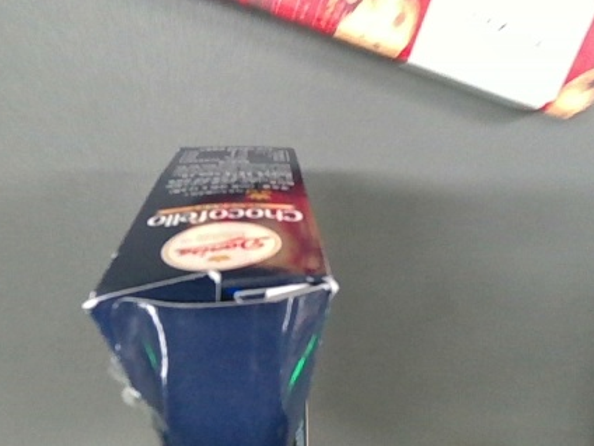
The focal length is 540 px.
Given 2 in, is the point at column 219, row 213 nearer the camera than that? no
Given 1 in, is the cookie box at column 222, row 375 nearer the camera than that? no
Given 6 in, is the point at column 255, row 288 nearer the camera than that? yes
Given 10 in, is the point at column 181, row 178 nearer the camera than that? yes
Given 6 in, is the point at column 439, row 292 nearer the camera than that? no
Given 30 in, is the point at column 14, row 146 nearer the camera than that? yes
